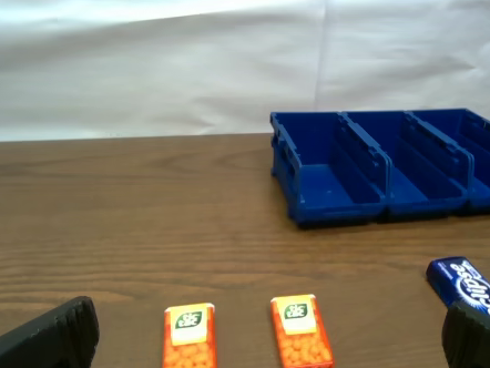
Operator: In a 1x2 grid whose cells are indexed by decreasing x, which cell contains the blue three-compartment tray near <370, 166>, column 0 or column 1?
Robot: column 0
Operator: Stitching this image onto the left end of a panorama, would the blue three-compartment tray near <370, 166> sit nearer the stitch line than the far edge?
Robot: yes
